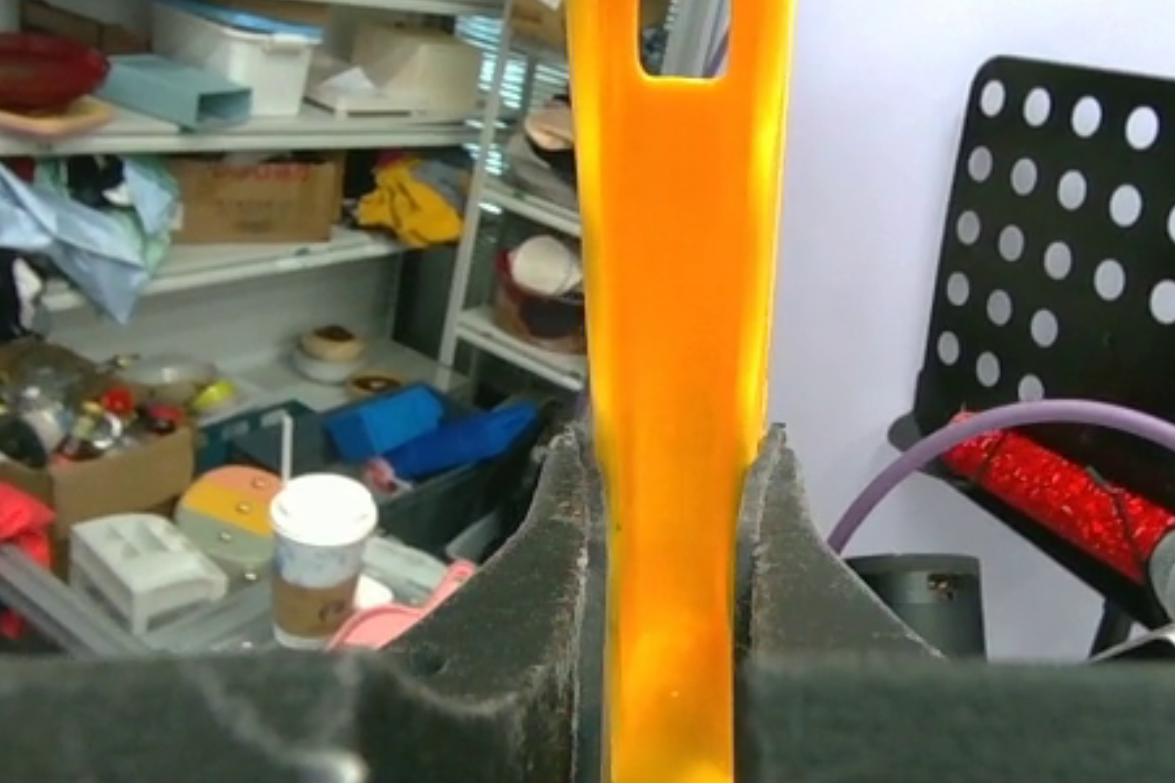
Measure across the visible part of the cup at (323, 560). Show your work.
Physical size ≈ 7.2 cm
Opposite edges: (276, 562), (362, 559)
Size in pixels = √((362 − 276)² + (562 − 559)²) = 86 px
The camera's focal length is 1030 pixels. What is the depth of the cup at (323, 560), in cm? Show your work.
Depth = focal length × physical size / size in pixels = 1030 × 7.2 / 86 = 86.2 cm
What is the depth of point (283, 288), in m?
2.81
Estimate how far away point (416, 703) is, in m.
0.04
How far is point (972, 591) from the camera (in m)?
0.37
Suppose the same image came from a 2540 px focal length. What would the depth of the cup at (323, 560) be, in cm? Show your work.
Depth = focal length × physical size / size in pixels = 2540 × 7.2 / 86 = 212.7 cm
